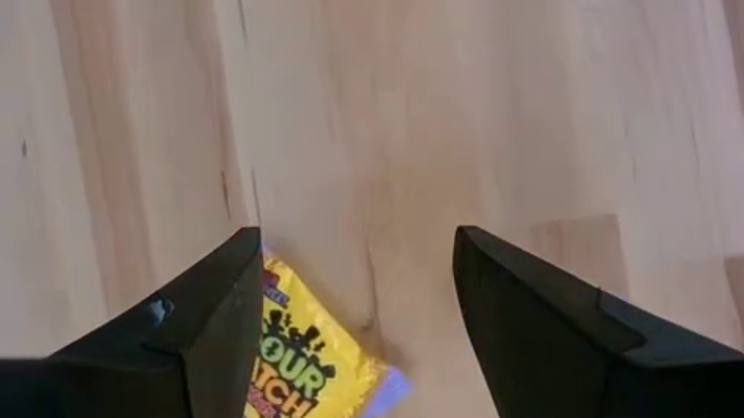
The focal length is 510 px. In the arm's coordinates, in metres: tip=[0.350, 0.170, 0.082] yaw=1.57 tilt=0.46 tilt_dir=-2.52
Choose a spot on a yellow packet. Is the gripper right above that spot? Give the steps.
Yellow packet: pixel (323, 388)
Where the gripper would land: (415, 219)
Error right in the image ≈ -0.031 m
Error up in the image ≈ -0.061 m
Image right, in the arm's axes = (cos(yaw), sin(yaw)) = (cos(1.57), sin(1.57)) = (0.001, 1.000)
Image up, in the arm's axes = (-sin(yaw), cos(yaw)) = (-1.000, 0.001)
Move = error right × image right + error up × image up = -0.031 × (0.001, 1.000) + (-0.061) × (-1.000, 0.001) = (0.061, -0.031) m
Goal = tip + move = (0.350, 0.170) + (0.061, -0.031) = (0.411, 0.139) m
Length of the move = √(0.061² + (-0.031)²) = 0.068 m
Lined up (within 0.02 m)? 0.068 ≥ 0.02, so no
